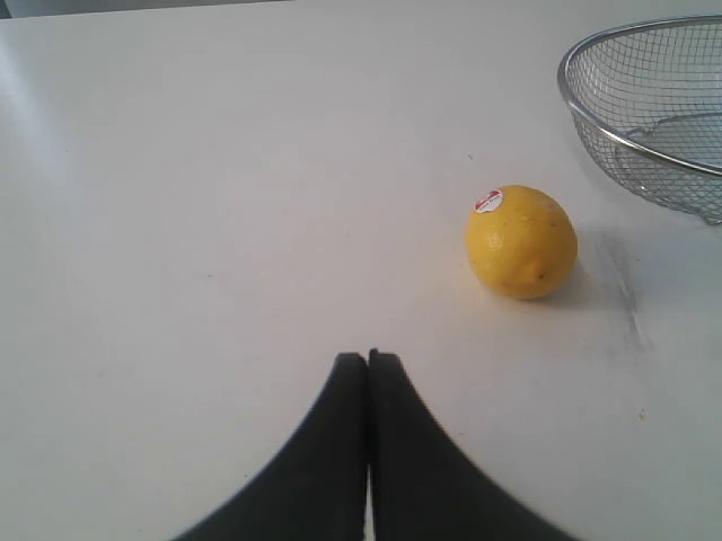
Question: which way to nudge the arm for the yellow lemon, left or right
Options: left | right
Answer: right

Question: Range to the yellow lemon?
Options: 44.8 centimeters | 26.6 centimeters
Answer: 26.6 centimeters

